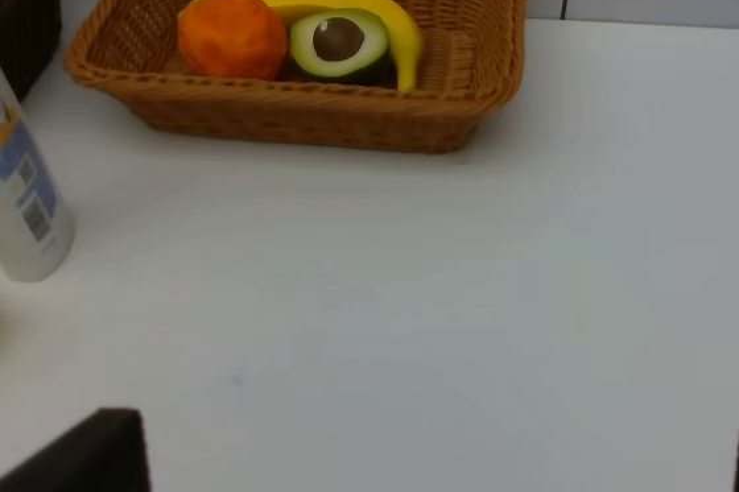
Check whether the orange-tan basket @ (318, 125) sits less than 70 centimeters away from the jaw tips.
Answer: Yes.
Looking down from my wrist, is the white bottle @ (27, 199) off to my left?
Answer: Yes.
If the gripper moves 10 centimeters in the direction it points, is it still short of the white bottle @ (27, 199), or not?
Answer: Yes.
